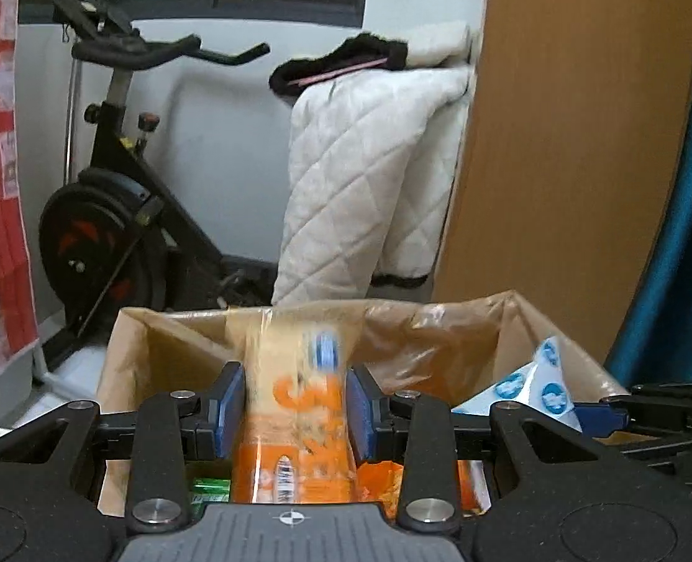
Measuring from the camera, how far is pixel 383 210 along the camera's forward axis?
782 mm

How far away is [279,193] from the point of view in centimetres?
130.4

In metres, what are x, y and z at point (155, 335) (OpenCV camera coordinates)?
(-0.123, 0.036, 0.284)

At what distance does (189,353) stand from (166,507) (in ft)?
0.81

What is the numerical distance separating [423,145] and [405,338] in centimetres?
51.4

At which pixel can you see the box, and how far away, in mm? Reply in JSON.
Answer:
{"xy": [153, 341], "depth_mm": 283}

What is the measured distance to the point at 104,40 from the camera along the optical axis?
2.713 ft

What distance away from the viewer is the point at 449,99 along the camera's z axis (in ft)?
2.50

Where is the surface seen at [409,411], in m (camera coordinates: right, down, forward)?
(0.015, 0.031, 0.108)

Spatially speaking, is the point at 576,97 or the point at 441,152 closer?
the point at 576,97

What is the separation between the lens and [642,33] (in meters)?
0.47

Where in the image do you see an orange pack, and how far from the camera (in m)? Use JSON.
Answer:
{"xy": [297, 416], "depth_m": 0.139}

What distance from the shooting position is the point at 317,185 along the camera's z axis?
80.5 centimetres

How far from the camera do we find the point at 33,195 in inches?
47.62

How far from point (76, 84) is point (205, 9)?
0.50m

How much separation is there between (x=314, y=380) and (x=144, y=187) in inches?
42.61

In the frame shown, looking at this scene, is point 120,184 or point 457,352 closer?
point 457,352

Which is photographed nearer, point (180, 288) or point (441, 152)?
point (441, 152)

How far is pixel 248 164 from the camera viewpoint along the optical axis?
4.240ft
